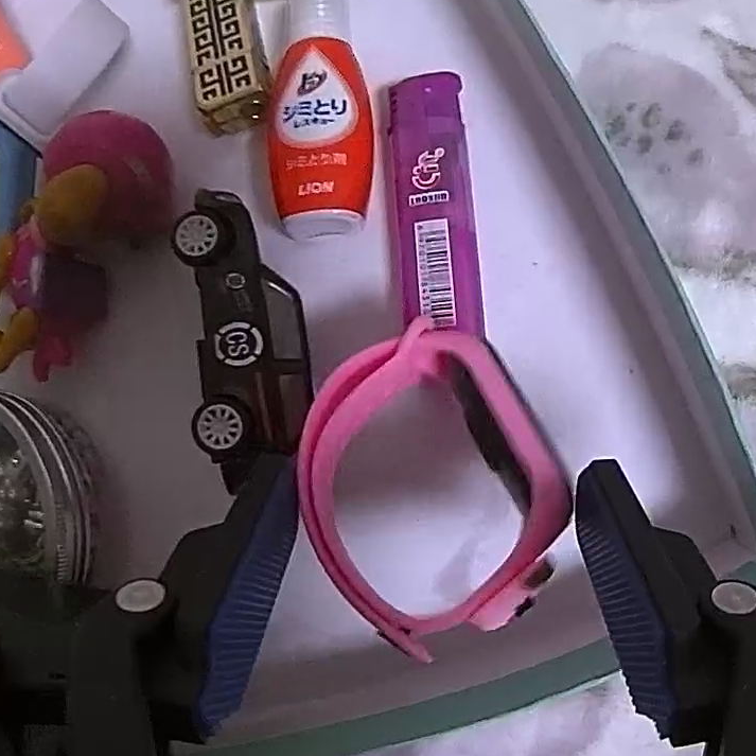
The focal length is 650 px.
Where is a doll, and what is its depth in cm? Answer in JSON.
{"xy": [80, 220], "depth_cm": 14.6}
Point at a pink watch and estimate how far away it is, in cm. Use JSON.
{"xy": [429, 487], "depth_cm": 15.6}
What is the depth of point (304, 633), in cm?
15.3
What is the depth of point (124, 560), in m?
0.163
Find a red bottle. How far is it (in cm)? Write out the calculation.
Pixel: (318, 125)
Opposite edges: (267, 113), (371, 106)
Apparent size = √((371 − 267)² + (113 − 106)²) = 104 px
Actual size ≈ 2.7 cm
Depth = focal length × actual size ÷ apparent size = 650 × 2.7 ÷ 104 = 16.9 cm
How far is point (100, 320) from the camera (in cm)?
17.8
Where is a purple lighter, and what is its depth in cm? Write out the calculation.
Pixel: (436, 211)
Opposite edges: (388, 211), (472, 203)
Apparent size = √((472 − 388)² + (211 − 203)²) = 84 px
Actual size ≈ 2.1 cm
Depth = focal length × actual size ÷ apparent size = 650 × 2.1 ÷ 84 = 16.2 cm
